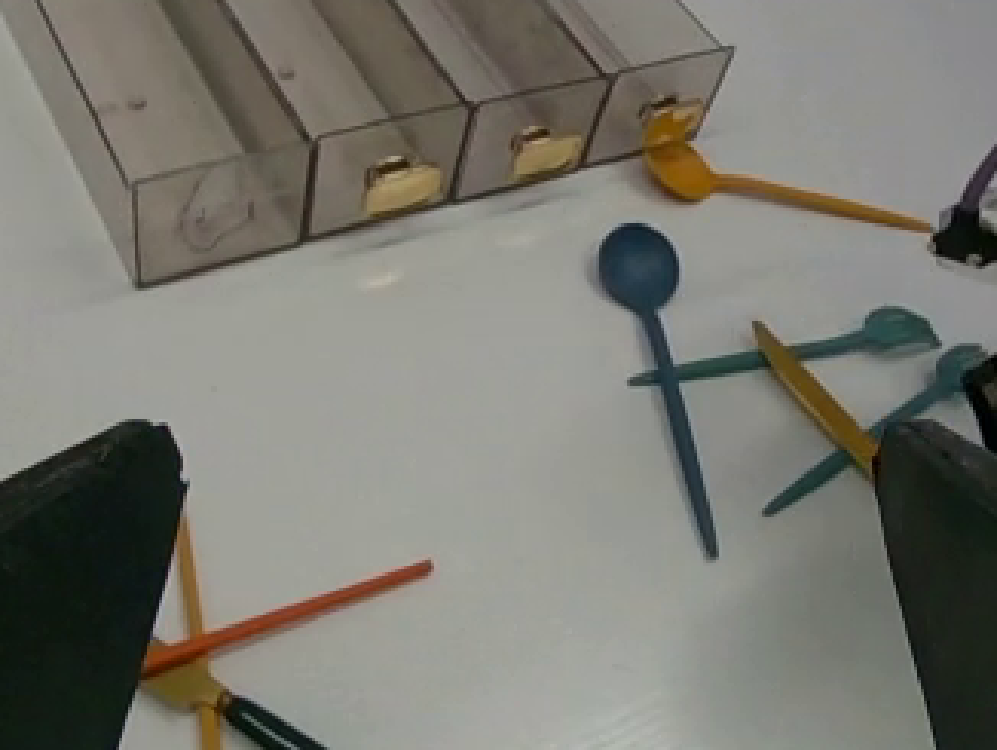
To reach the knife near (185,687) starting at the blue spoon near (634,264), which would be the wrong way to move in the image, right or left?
right

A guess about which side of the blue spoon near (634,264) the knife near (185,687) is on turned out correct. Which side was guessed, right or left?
left

